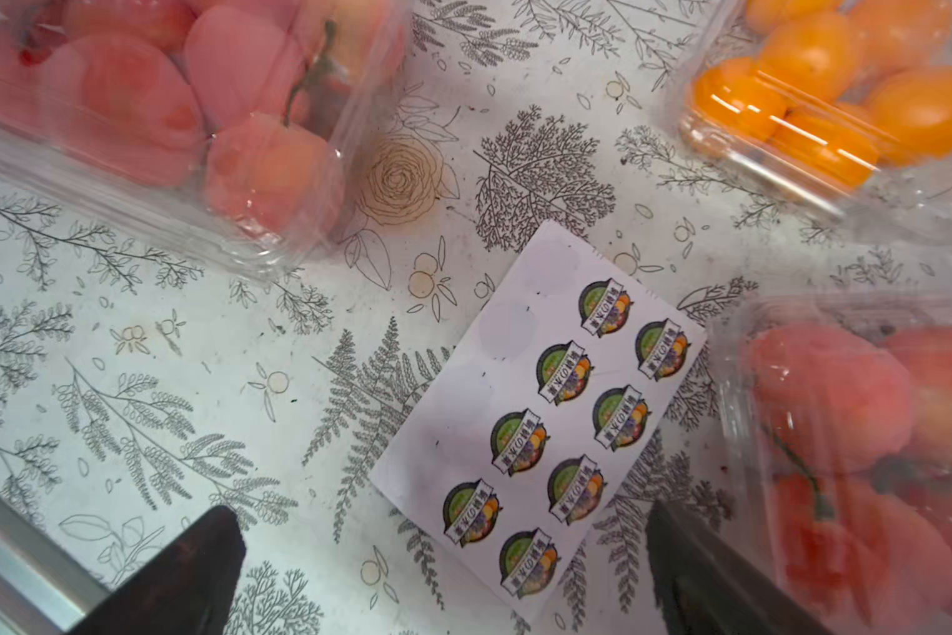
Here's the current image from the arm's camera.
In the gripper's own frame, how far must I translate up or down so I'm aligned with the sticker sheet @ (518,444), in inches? Down 1.2 inches
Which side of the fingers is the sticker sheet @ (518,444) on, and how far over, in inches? Right 1.1 inches
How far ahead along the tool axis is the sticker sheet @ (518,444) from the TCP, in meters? 0.054 meters
